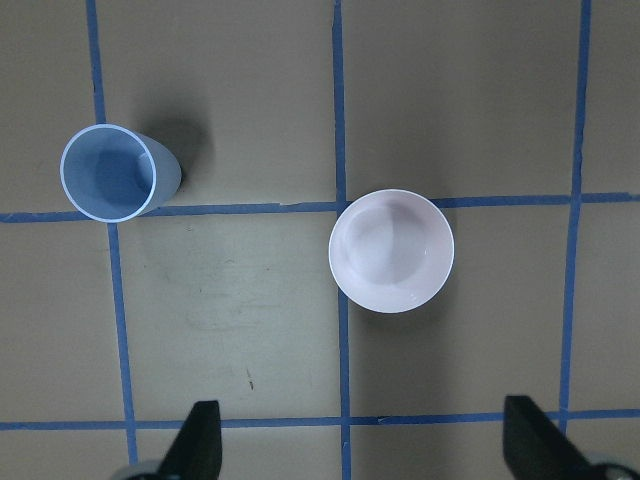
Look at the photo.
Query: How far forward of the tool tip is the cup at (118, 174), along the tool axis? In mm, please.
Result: 303
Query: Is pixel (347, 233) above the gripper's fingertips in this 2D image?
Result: yes
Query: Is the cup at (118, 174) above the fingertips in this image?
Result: yes
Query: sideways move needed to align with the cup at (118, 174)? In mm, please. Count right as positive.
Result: -214
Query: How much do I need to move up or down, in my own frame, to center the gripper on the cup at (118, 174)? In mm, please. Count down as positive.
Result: -89
